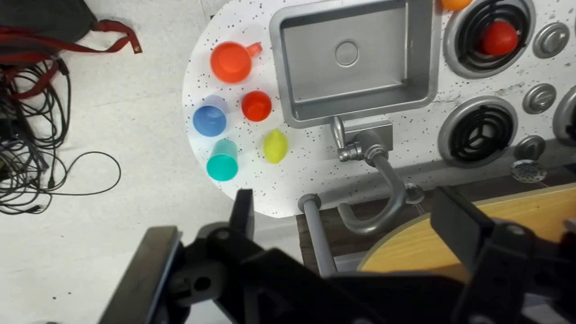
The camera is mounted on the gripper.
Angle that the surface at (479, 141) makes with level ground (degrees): 4
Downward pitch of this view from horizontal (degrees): 64
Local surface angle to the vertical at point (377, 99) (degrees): 9
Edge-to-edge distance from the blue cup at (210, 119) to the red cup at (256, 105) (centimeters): 2.2
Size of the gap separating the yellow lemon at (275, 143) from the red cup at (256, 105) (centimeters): 2.7
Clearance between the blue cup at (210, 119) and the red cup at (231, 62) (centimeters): 3.2
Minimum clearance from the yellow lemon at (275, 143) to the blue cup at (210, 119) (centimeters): 7.0
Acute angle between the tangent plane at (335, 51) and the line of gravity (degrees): 87
